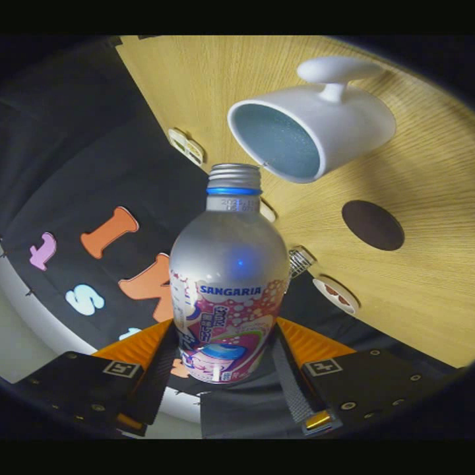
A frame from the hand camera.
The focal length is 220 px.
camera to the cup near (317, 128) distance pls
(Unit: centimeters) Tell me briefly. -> The z-distance from the camera to the cup near (317, 128) is 7.6 centimeters.
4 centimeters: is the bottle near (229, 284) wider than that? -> Yes.
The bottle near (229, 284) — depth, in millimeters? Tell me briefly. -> From the viewpoint of this photo, the bottle near (229, 284) is 91 millimeters away.
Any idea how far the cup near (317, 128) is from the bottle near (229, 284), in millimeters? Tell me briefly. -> Straight-line distance, the cup near (317, 128) to the bottle near (229, 284): 90 millimeters.
